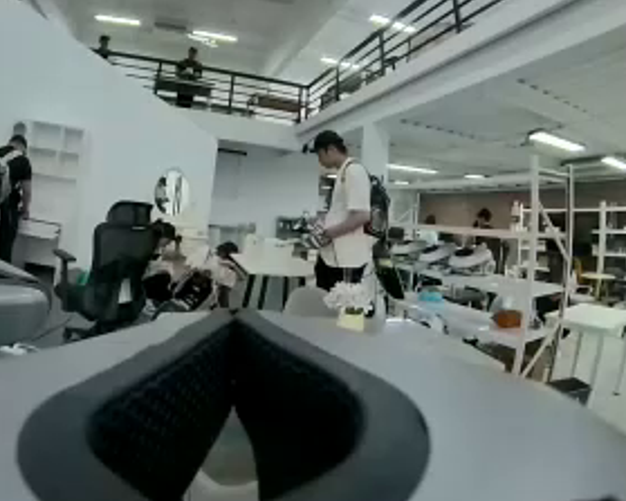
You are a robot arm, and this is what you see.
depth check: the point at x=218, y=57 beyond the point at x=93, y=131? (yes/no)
Yes

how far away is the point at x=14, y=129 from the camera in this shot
Approximately 2.89 m.

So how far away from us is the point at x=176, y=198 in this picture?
I'd say 3.94 m.

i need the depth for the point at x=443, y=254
Somewhere near 3.31 m.

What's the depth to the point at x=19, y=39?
The camera is 2.68 m from the point at x=19, y=39.

